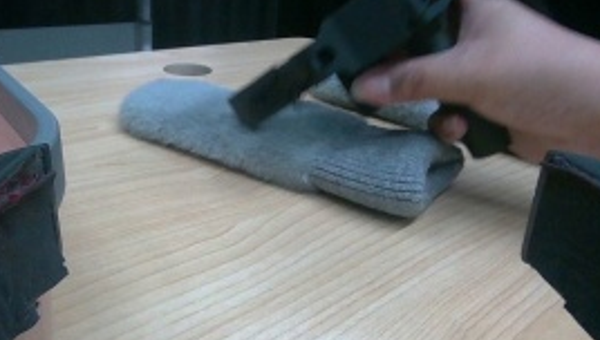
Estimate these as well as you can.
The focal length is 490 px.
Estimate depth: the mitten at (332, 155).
0.272 m.
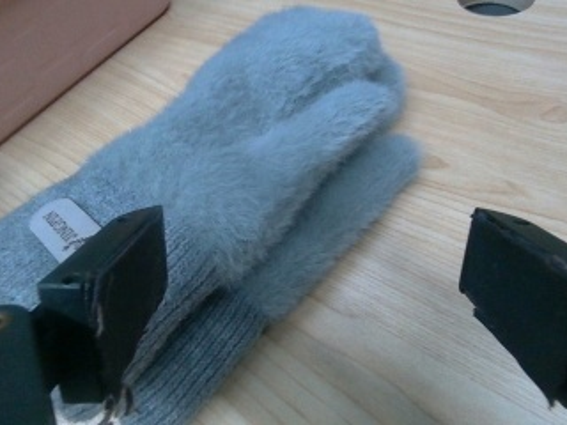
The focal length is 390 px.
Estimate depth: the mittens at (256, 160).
0.158 m.
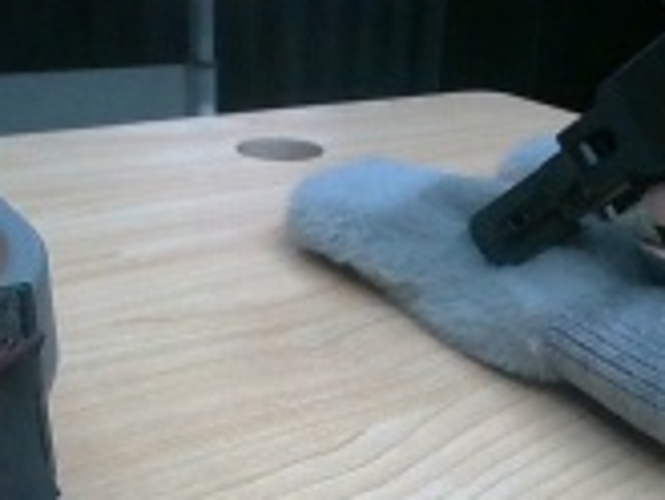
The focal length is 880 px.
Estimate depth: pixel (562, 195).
0.264 m.
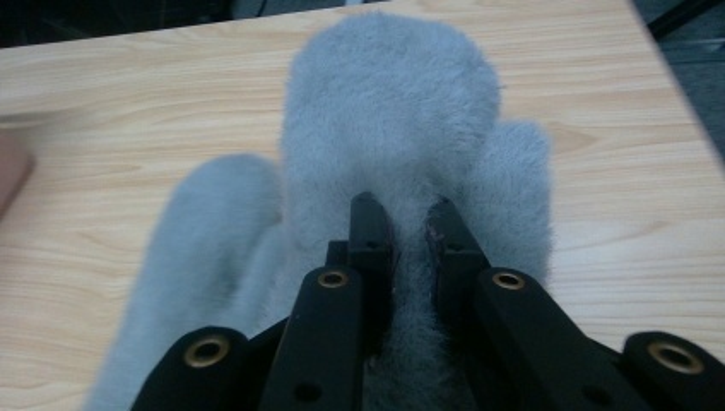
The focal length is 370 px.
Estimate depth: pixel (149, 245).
0.218 m.
